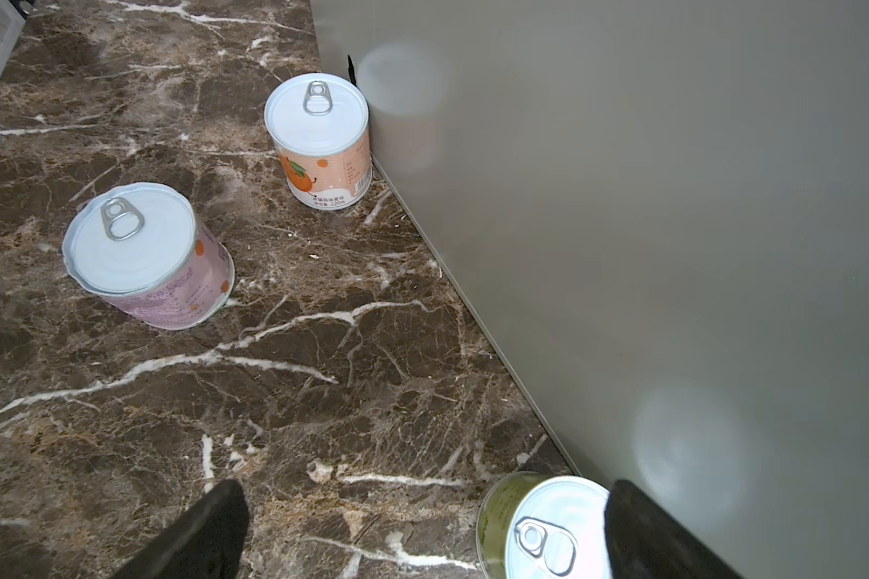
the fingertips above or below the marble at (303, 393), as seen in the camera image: below
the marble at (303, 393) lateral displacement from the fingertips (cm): left: 8
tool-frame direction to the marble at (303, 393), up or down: down
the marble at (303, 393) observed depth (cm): 26
